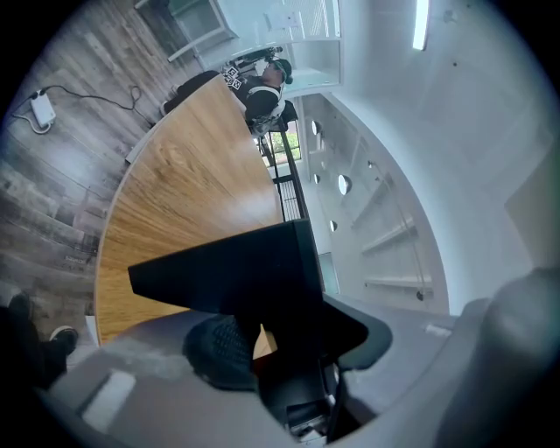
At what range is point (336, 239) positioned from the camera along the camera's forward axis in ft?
20.151

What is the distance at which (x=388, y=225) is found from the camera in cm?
355.3

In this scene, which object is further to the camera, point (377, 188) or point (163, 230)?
point (377, 188)

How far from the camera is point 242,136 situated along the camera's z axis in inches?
22.38

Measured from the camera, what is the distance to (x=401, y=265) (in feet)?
10.260

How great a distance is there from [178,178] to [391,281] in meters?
5.304

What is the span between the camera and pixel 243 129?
59.9 centimetres

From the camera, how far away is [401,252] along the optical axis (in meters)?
3.116

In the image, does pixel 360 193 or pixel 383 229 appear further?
pixel 360 193

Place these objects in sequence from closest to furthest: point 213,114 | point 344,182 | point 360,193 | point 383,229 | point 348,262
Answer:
1. point 213,114
2. point 344,182
3. point 383,229
4. point 360,193
5. point 348,262

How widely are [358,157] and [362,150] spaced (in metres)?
0.394

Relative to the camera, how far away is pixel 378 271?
14.754 ft

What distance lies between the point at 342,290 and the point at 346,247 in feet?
6.782

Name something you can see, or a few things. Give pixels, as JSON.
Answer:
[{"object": "black slab", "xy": [236, 267]}]

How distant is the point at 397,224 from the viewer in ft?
10.125

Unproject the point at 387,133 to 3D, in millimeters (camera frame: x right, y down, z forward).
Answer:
(1431, -1276, 1327)

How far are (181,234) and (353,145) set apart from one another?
5295mm

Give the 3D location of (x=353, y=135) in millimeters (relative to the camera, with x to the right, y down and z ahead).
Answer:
(2345, -3017, 3601)
